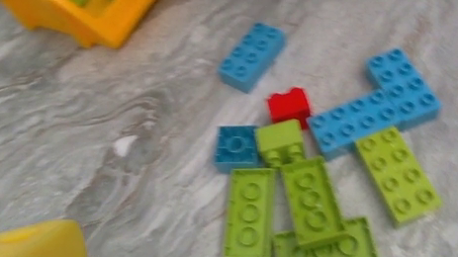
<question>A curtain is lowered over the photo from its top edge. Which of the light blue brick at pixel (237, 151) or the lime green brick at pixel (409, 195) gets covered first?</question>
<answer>the light blue brick</answer>
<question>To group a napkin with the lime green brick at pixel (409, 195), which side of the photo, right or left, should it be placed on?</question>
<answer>right</answer>
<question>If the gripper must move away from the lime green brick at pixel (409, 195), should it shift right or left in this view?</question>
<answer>left</answer>
